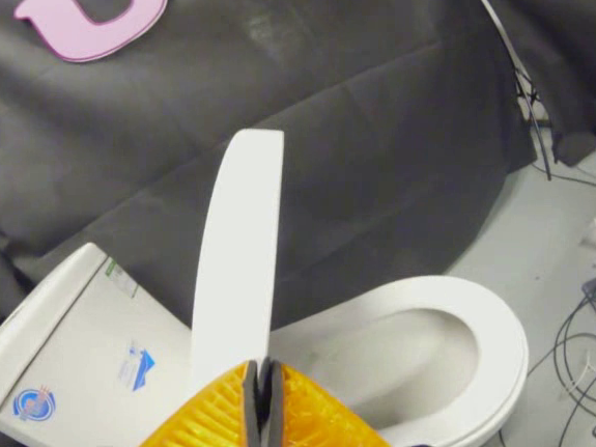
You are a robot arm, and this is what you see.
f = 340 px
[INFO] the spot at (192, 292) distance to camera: 699 millimeters
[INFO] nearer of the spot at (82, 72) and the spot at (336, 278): The spot at (82, 72)
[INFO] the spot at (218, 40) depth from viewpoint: 556 millimeters
